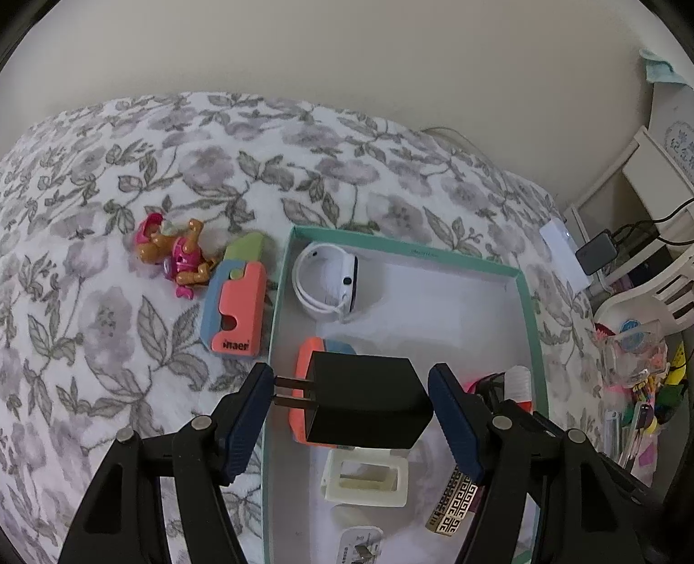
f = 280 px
What's the spatial distance between point x=157, y=206 and point x=254, y=238, in centimeters?
11.8 centimeters
How far into the scene is point x=492, y=343, counting from the camera, in centimeters?
23.3 centimeters
Guess how far point x=249, y=226 is from the lens. Give it in centimeters.
23.4 centimeters
Work out how far point x=378, y=308 is from the camera's viewpoint. Give it in centimeters.
22.2 centimeters
What's the range from the camera to point x=254, y=238, in centimeters?
21.6 centimeters
Tell me how far into the scene point x=300, y=156 sits, measured from the camera. Give it in centimeters.
29.1 centimeters
As seen in the photo, which lies farther from the camera: point x=128, y=303 or point x=157, y=206?
point x=157, y=206
